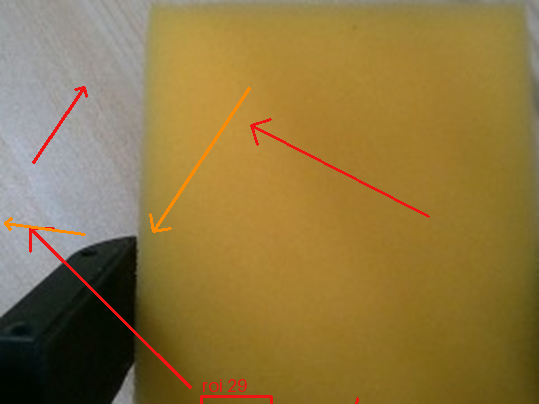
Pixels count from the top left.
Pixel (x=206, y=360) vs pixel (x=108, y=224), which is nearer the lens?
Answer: Pixel (x=206, y=360).
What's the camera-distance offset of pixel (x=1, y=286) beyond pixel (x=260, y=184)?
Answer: 3.1 centimetres.
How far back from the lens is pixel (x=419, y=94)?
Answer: 8.4 centimetres.
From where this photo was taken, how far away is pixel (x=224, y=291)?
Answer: 7.9 centimetres.
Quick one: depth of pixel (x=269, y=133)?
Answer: 8.3 centimetres.
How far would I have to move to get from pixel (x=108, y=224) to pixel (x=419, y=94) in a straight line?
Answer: 7.4 centimetres.
